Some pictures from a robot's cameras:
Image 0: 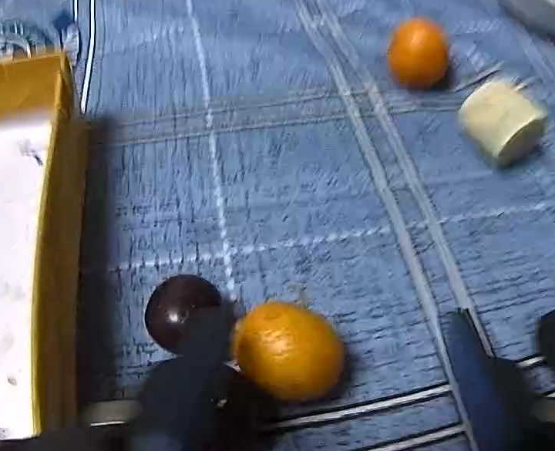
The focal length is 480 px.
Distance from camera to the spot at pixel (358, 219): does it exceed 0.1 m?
Yes.
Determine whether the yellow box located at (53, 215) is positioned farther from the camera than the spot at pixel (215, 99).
No.
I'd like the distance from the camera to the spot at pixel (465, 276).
Roughly 0.176 m.
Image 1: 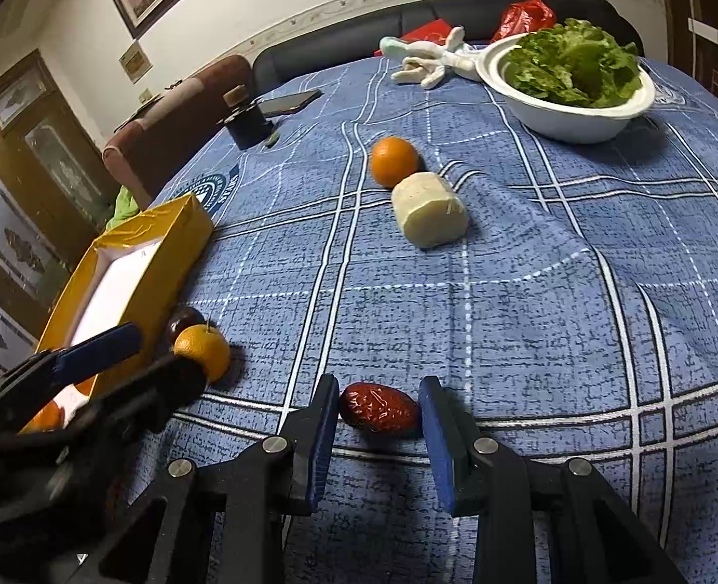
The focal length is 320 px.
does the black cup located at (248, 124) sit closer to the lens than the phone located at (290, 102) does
Yes.
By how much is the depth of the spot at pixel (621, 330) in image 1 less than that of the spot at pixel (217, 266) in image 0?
0.087 m.
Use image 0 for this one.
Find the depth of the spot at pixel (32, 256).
Roughly 0.180 m.
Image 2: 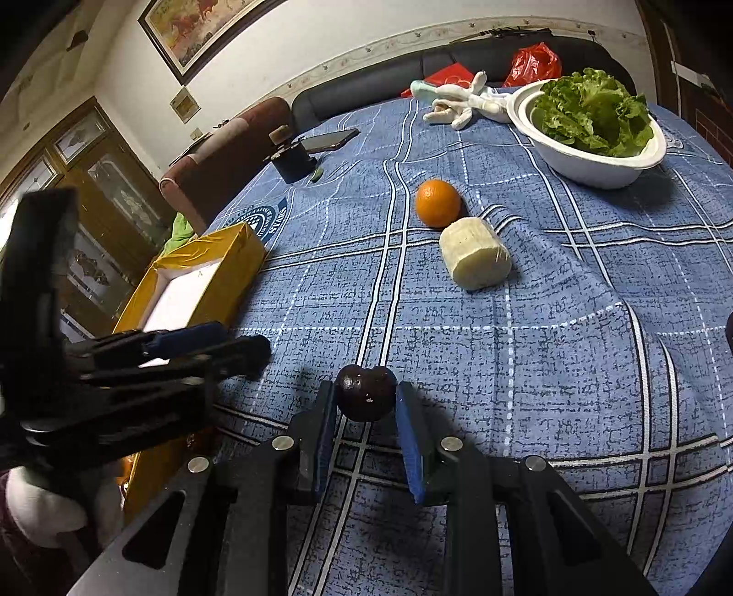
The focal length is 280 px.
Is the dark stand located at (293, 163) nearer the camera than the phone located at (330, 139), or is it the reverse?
The dark stand.
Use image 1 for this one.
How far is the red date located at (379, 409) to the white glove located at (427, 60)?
Roughly 0.426 m.
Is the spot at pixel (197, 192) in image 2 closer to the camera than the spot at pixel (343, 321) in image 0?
No.
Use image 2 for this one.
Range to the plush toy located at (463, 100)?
Roughly 0.291 m.
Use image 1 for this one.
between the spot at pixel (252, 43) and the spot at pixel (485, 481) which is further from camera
The spot at pixel (252, 43).
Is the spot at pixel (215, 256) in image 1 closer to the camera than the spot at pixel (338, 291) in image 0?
No.
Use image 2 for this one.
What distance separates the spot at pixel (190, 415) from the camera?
Roughly 0.087 m.
